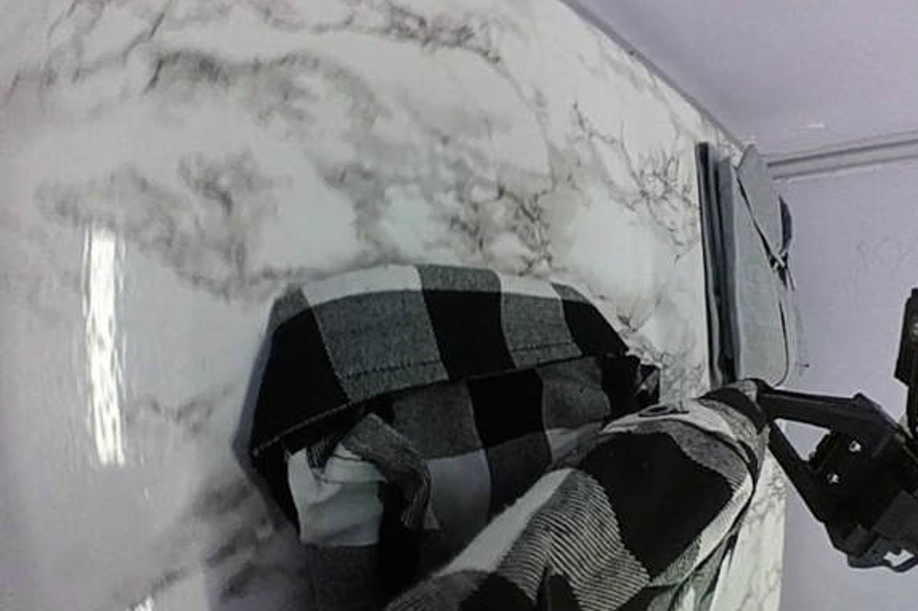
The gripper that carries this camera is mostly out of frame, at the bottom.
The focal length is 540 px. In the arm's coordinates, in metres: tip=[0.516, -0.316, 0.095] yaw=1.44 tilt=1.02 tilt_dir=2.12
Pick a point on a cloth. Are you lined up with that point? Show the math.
Cloth: at (475, 578)
Spot straight below the gripper: (343, 537)
Gap right in the image ≈ -0.014 m (as if seen from straight overhead; perspective puts the point's pixel right of the landing spot)
Gap up in the image ≈ 0.008 m (as if seen from straight overhead; perspective puts the point's pixel below the landing spot)
Image right, in the arm's axes = (cos(yaw), sin(yaw)) = (cos(1.44), sin(1.44)) = (0.130, 0.991)
Image up, in the arm's axes = (-sin(yaw), cos(yaw)) = (-0.991, 0.130)
Move = gap right * image right + gap up * image up = -0.014 * (0.130, 0.991) + 0.008 * (-0.991, 0.130) = (-0.010, -0.013) m
New position = tip + move = (0.516, -0.316) + (-0.010, -0.013) = (0.506, -0.329) m
Length of the move = sqrt((-0.010)^2 + (-0.013)^2) = 0.016 m
Lined up (within 0.02 m)? 0.016 < 0.02, so yes
